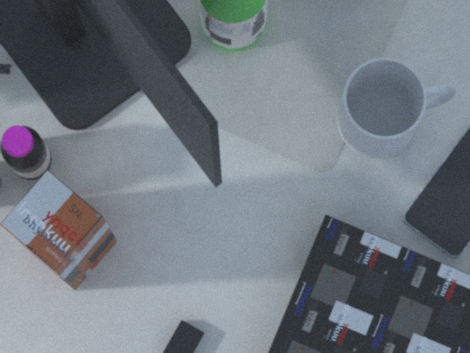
(1) the depth at the bottle at pixel x=25, y=152?
Solution: About 1.69 m from the camera.
(2) the depth at the box at pixel x=60, y=229?
Solution: About 1.60 m from the camera.
(3) the depth at the point at x=56, y=204?
Solution: About 1.61 m from the camera.
(4) the depth at the point at x=305, y=311?
Solution: About 1.73 m from the camera.
(5) the depth at the point at x=100, y=94?
Solution: About 1.81 m from the camera.
(6) the depth at the point at x=440, y=333?
Solution: About 1.73 m from the camera.
(7) What's the z-distance of the point at x=262, y=336 from the camera?
Solution: Looks like 1.78 m.
(8) Is the point at x=405, y=271 less than 1 m out from the lens? (Y/N)
Solution: N.
